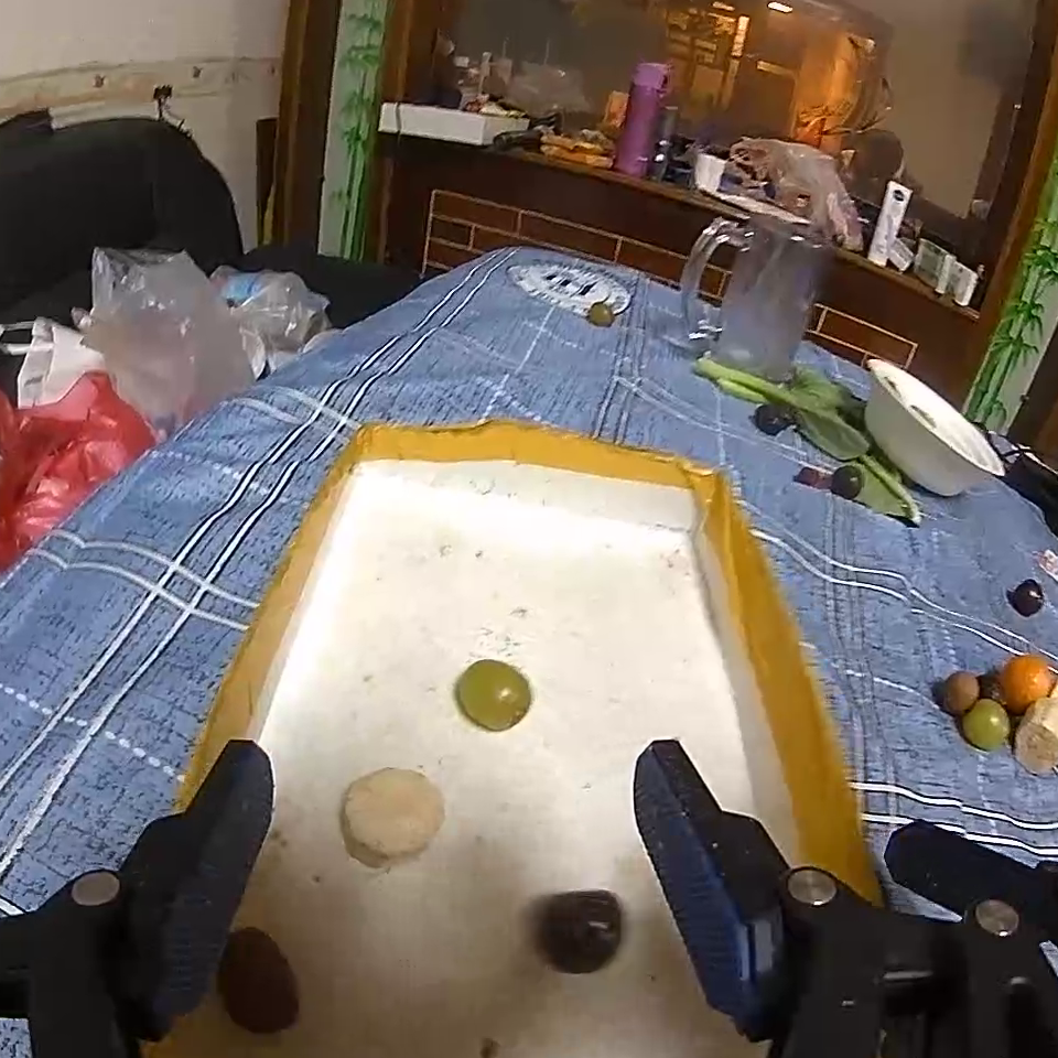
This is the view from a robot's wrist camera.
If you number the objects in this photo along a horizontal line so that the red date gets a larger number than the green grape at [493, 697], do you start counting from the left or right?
right
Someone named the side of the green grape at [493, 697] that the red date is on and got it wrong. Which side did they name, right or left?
right
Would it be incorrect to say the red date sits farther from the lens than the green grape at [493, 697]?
yes
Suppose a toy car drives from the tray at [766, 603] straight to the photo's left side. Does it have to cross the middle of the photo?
yes
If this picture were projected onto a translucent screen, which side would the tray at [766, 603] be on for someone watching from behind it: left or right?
left
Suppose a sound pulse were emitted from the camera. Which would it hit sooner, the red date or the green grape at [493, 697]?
the red date
